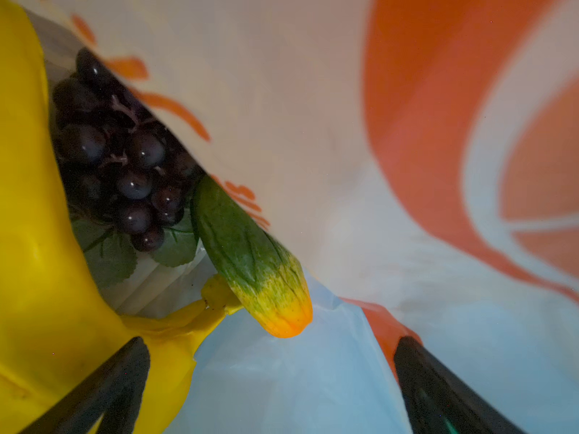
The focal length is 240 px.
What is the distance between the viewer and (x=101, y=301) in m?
0.095

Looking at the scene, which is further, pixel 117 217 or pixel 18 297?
pixel 117 217

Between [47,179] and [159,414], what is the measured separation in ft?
0.391

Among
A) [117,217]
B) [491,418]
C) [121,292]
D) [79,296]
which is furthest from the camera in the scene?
[121,292]

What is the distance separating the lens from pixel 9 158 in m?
0.070

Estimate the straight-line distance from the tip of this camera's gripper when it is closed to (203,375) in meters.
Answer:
0.149

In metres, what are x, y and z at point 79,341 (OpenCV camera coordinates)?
(-0.077, 0.043, 0.085)

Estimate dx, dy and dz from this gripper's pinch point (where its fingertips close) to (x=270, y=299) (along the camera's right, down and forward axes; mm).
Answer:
(-4, -5, 42)

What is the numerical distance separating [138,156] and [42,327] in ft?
0.256

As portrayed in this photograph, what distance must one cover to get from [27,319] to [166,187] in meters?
0.077

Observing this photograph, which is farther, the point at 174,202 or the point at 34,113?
the point at 174,202

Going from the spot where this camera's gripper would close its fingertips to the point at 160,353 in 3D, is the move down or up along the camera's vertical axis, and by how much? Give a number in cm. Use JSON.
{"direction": "down", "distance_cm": 1.8}

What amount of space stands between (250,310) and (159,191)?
81mm

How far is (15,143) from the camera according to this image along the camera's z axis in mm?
71

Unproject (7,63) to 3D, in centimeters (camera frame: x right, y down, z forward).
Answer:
(-8.9, -4.5, 7.0)

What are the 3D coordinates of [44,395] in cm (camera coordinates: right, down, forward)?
(-8.1, 5.5, 7.7)

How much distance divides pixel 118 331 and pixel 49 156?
0.069m

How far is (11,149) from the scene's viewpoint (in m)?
0.070

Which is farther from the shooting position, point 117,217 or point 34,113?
point 117,217

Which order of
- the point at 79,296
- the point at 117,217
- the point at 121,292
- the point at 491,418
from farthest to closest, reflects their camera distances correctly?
the point at 121,292
the point at 117,217
the point at 79,296
the point at 491,418

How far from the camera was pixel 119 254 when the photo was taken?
138 millimetres

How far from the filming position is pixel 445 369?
81 millimetres

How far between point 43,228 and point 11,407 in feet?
0.178

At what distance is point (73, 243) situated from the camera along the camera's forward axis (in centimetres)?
8.5

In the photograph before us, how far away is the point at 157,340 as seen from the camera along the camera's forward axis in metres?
0.129

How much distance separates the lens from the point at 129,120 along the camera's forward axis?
0.127 meters

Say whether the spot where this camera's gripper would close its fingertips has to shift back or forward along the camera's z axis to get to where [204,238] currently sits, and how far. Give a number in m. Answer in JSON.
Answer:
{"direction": "forward", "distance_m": 0.038}
